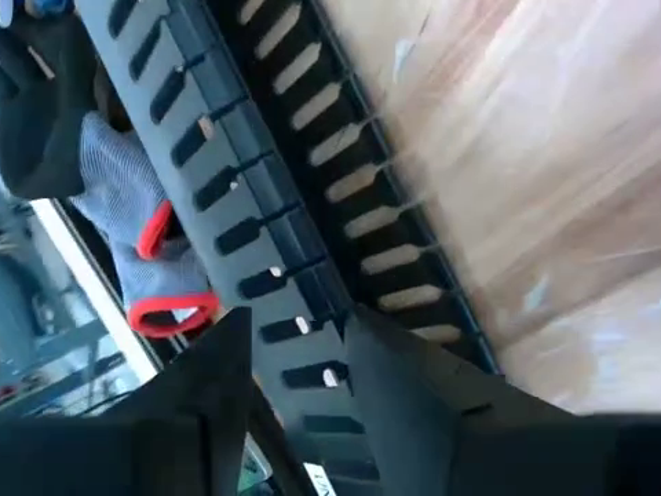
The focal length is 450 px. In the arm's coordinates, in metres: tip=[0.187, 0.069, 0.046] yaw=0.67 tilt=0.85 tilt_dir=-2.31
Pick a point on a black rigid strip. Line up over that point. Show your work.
Black rigid strip: pixel (249, 218)
Where the gripper would land: (410, 269)
Offset right in the picture ≈ -0.034 m
Offset up in the picture ≈ 0.017 m
Picture right, in the arm's axes = (cos(yaw), sin(yaw)) = (cos(0.67), sin(0.67)) = (0.784, 0.621)
Picture up, in the arm's axes = (-sin(yaw), cos(yaw)) = (-0.621, 0.784)
Move = offset right * picture right + offset up * picture up = -0.034 * (0.784, 0.621) + 0.017 * (-0.621, 0.784) = (-0.037, -0.008) m
New position = tip + move = (0.187, 0.069) + (-0.037, -0.008) = (0.150, 0.061) m
Length of the move = sqrt((-0.037)^2 + (-0.008)^2) = 0.038 m
Lined up before moving (within 0.02 m)? 0.038 >= 0.02, so no
